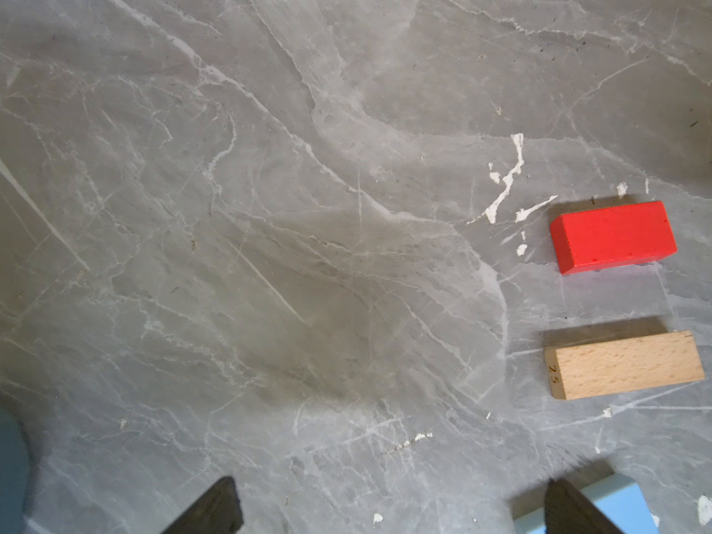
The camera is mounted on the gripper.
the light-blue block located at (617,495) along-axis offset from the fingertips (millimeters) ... 45
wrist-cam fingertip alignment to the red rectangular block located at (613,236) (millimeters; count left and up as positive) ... [-125, +33]
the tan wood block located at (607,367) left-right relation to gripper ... right
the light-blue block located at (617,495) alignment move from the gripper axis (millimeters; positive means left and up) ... [-109, -61]
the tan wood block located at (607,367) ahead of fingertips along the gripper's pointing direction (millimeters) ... 81
